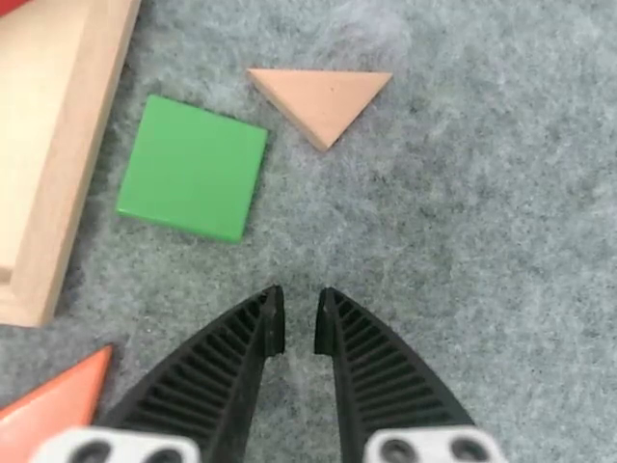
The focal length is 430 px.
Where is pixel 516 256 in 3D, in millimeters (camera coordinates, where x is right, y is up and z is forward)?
(70, -8, 156)

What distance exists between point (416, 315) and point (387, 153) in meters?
0.055

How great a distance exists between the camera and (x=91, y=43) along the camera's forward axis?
0.116m

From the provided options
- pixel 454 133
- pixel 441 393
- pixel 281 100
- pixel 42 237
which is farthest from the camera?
pixel 454 133

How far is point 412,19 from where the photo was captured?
0.493ft

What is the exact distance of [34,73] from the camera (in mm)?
117

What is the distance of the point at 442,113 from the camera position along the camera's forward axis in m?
0.151

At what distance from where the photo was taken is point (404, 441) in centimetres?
7.1

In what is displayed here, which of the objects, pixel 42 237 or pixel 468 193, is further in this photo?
pixel 468 193

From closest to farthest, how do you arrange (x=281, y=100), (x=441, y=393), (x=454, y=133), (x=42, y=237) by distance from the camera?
(x=441, y=393) < (x=42, y=237) < (x=281, y=100) < (x=454, y=133)

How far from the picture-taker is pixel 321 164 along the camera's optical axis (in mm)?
139

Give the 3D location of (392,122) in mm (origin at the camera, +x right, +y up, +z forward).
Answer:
(25, 37, 146)

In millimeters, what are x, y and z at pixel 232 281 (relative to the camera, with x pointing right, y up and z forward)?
(-26, -15, 129)

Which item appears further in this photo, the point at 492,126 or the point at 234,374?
the point at 492,126

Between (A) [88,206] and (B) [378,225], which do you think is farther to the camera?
(B) [378,225]

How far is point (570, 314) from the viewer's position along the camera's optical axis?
16.0cm

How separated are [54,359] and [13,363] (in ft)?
0.033

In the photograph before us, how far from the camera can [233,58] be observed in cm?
13.3

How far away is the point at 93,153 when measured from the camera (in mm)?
117

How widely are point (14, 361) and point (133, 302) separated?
3.3 centimetres

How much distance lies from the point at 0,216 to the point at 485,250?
0.484 feet

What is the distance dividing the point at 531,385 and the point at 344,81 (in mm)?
123
